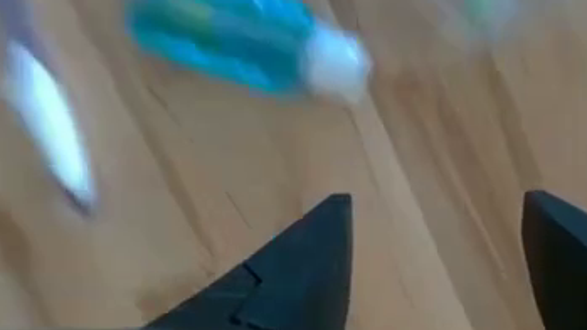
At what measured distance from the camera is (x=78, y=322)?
0.253 m

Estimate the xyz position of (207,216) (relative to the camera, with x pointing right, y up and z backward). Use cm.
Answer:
(-3.3, -2.0, -23.2)

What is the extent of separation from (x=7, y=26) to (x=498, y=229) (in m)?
0.210

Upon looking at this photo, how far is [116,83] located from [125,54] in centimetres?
1.2

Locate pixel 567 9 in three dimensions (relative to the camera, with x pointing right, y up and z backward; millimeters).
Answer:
(103, 59, -188)

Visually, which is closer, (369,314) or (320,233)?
(320,233)

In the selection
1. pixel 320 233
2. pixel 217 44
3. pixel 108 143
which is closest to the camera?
pixel 320 233

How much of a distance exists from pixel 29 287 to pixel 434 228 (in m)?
0.170

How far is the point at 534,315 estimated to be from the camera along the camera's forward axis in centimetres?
21.2

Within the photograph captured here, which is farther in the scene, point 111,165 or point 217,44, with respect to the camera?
point 111,165

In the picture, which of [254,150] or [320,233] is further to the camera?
[254,150]

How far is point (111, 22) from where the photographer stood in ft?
0.739

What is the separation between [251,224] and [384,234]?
5.4cm

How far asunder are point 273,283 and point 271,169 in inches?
6.01

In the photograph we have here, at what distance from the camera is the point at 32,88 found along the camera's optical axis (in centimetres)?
23.6

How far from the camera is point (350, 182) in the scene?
21.7cm

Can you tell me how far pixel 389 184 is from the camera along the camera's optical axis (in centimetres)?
21.4

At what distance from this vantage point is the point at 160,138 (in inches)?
9.06

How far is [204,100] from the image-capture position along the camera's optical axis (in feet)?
0.730

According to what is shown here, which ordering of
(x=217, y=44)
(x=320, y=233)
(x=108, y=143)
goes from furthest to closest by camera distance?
1. (x=108, y=143)
2. (x=217, y=44)
3. (x=320, y=233)

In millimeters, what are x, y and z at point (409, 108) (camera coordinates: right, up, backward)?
(45, 22, -207)

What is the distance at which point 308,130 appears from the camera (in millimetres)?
216

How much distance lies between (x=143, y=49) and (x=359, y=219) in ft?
0.354
